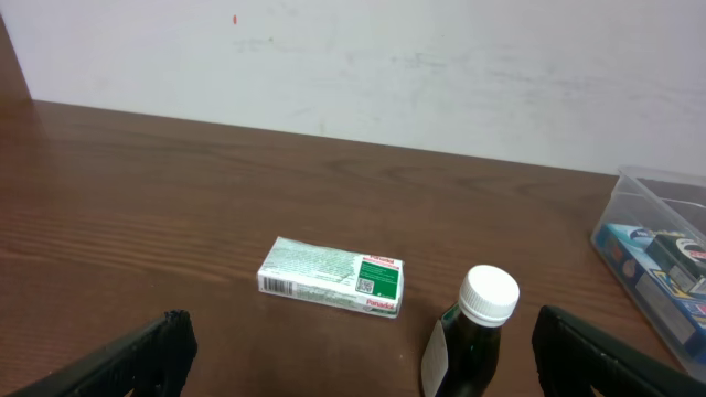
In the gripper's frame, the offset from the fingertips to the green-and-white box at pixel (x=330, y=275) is 2 centimetres left, 12 centimetres down and 17 centimetres forward.
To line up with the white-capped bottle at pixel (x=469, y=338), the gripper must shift right.
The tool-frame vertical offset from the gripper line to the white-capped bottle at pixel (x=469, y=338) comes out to 9 centimetres down.
